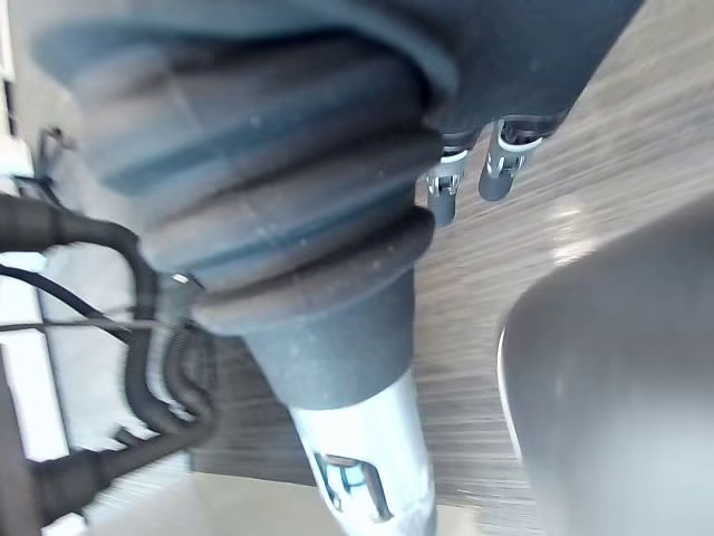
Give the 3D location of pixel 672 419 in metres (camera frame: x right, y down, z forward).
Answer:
(0.132, 0.056, 0.135)

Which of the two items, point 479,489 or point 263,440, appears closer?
point 479,489

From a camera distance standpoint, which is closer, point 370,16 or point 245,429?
point 370,16

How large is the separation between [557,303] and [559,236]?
0.39m

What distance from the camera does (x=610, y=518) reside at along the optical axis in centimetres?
14.8

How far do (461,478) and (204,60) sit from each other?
2.393 feet

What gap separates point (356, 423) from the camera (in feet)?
0.31

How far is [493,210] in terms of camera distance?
564 millimetres

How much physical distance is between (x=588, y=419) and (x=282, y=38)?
0.20 m

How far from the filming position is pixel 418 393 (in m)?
0.66

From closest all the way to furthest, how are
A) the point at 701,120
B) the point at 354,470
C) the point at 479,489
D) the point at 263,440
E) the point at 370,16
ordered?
the point at 370,16, the point at 354,470, the point at 701,120, the point at 479,489, the point at 263,440

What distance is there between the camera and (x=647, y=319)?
150 millimetres

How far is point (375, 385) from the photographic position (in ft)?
0.29

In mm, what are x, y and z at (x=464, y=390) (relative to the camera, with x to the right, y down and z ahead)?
(208, 194, 607)

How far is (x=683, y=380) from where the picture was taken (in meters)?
0.14

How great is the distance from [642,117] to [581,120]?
7.1cm

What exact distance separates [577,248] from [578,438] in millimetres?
425

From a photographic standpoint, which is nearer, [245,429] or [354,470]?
[354,470]

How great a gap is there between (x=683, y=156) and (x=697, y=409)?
47.9cm

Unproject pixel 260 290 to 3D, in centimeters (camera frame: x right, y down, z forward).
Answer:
(-1.7, 0.2, 6.4)

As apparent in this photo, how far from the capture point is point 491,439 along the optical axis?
585 mm

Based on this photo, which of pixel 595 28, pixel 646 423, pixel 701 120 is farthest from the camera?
pixel 701 120

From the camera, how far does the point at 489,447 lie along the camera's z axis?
58.7 centimetres
